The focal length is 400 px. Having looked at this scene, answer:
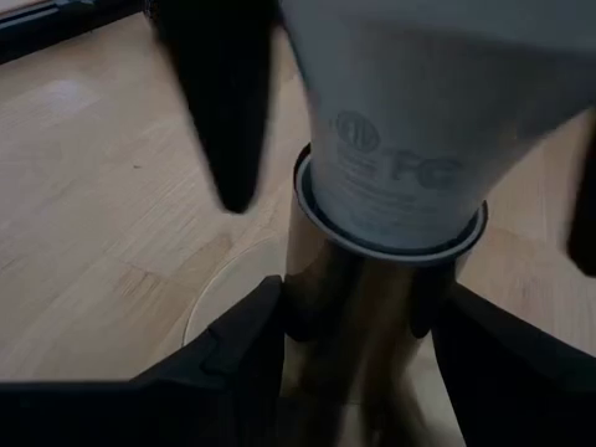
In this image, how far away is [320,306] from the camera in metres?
0.083

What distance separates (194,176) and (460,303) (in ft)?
0.429

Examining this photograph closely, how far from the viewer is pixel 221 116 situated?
0.068 meters

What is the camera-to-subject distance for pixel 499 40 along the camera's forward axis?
0.041m

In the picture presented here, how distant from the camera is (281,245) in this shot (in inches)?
6.01

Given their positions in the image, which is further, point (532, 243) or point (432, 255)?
point (532, 243)

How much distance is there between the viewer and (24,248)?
144 mm

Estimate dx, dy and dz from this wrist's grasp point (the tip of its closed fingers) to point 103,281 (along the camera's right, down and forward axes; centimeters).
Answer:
(-8.0, -0.1, 2.7)

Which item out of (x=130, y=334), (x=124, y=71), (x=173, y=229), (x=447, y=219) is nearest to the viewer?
(x=447, y=219)

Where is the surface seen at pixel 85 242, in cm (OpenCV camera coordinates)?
(-7.6, 0.7, 14.8)

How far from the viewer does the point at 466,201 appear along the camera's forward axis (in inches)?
2.51

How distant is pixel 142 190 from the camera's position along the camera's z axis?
17.3cm

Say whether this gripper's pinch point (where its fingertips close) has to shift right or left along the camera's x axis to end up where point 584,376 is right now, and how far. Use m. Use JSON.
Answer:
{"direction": "right", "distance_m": 0.025}

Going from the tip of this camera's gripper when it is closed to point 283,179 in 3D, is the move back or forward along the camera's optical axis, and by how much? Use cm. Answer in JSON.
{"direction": "forward", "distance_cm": 7.2}

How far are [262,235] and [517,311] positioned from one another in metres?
0.096

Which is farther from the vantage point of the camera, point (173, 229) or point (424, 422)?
point (173, 229)

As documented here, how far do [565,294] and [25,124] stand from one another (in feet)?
0.816

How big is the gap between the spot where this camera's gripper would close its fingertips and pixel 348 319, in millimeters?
28

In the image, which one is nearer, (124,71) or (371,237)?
(371,237)

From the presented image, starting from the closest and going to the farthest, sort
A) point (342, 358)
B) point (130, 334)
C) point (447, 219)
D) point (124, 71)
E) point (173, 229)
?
1. point (447, 219)
2. point (342, 358)
3. point (130, 334)
4. point (173, 229)
5. point (124, 71)

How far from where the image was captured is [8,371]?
0.114m

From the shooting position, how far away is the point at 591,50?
1.62 inches

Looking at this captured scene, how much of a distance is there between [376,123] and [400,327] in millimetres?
47

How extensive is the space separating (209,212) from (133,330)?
58mm

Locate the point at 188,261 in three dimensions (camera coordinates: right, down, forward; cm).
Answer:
(-3.9, 1.4, 14.7)

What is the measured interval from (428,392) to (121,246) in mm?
115

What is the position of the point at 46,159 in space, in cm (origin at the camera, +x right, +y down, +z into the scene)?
(-11.0, -2.8, 18.2)
